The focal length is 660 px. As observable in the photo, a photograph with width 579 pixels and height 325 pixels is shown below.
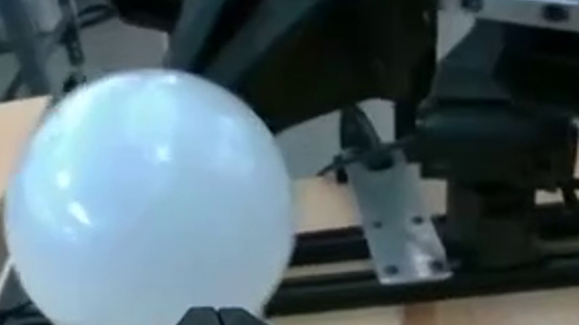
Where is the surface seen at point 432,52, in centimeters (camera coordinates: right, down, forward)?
(3.9, -3.1, 20.2)

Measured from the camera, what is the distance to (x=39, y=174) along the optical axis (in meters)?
0.138

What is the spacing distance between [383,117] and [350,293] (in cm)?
20.1

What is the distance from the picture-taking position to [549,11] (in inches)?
7.28

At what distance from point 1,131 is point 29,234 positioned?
0.746m

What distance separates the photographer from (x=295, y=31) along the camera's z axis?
0.177m

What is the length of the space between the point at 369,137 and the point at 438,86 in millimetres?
186

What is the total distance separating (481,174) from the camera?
0.443 metres

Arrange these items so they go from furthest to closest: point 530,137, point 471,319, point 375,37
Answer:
point 471,319 → point 530,137 → point 375,37

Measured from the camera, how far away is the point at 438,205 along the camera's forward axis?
0.566 metres

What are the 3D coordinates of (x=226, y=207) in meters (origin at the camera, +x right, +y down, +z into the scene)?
(-0.014, 0.010, 0.141)

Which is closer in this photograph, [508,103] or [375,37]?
[375,37]

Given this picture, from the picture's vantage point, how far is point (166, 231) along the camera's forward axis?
0.135 metres

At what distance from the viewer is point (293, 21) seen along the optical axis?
0.178m

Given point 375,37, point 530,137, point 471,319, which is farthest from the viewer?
point 471,319

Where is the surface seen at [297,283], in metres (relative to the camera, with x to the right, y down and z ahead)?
(0.005, 0.089, 0.495)

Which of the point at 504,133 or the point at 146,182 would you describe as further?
the point at 504,133

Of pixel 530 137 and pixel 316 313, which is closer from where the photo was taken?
pixel 530 137

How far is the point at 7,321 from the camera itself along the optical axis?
0.477 meters

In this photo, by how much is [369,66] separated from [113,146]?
0.295 ft

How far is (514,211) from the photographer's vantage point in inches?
18.46

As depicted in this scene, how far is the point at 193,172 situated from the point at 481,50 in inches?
12.93

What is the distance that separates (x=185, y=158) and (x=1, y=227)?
0.570m
